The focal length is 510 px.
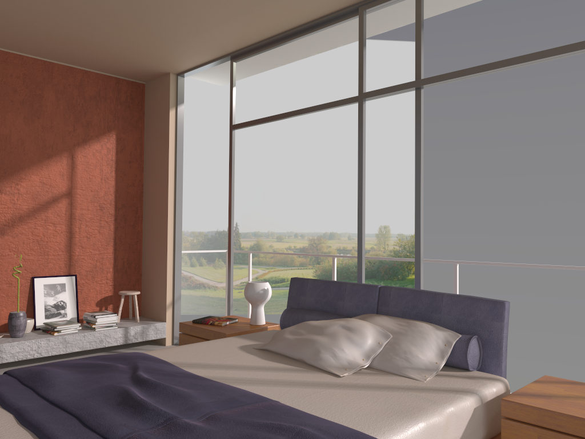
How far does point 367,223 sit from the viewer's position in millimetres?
23326

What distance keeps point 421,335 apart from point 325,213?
20381mm

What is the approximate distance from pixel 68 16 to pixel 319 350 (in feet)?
11.8

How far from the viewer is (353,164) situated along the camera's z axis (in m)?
23.3

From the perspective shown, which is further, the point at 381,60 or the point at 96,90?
the point at 381,60

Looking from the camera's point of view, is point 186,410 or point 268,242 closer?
point 186,410

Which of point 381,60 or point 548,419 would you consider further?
point 381,60

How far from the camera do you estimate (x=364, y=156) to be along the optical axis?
4.02 metres

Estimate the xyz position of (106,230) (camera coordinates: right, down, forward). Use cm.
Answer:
(-217, 13, 592)

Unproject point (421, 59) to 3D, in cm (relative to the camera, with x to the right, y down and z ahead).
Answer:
(94, -117, 371)

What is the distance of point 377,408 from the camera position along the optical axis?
2.13 m

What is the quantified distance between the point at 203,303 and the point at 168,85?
1762 cm

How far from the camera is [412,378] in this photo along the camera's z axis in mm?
2560

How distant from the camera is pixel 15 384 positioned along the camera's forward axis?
7.78 ft

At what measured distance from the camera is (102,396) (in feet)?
7.05

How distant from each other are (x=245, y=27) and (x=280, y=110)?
61.6 feet

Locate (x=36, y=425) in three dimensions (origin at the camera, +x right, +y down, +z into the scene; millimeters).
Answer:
(-940, 755, 1858)

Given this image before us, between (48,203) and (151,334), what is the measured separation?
1.81 m

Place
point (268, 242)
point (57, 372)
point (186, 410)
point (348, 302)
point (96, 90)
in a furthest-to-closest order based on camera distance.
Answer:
point (268, 242)
point (96, 90)
point (348, 302)
point (57, 372)
point (186, 410)

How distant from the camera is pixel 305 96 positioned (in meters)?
23.2

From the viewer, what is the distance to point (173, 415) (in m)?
1.85

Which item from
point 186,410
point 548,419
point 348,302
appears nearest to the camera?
point 186,410

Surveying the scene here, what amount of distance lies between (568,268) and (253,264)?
771 inches
